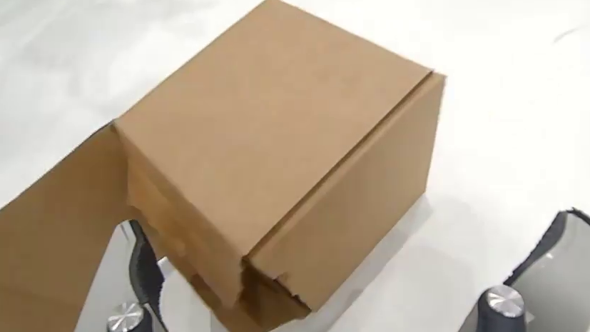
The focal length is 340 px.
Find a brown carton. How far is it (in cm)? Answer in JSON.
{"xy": [281, 151], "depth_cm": 10.1}
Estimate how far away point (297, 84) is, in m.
0.11
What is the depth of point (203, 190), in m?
0.10
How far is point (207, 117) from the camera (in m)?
0.11
